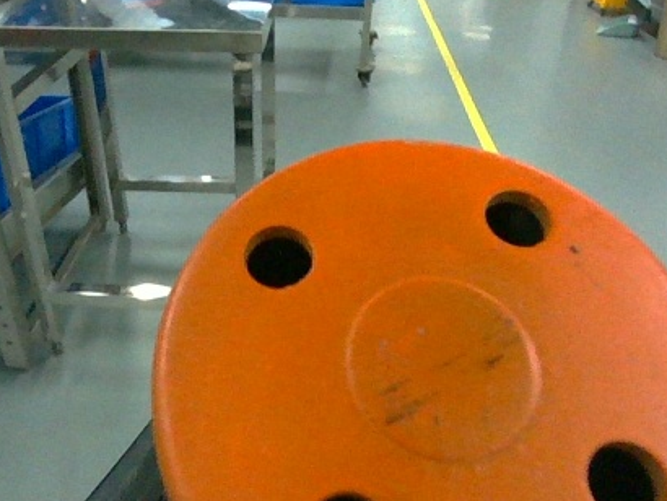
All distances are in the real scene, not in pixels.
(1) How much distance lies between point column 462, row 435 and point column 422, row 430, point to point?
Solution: 0.5 centimeters.
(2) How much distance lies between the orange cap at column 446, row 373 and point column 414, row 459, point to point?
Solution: 1.1 centimeters.
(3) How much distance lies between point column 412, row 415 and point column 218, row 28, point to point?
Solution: 114.7 centimeters.
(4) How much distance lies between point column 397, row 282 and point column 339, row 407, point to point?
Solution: 1.8 centimeters.
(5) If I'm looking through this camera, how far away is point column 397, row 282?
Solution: 8.5 centimeters.
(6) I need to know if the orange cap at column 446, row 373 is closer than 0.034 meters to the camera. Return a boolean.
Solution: False
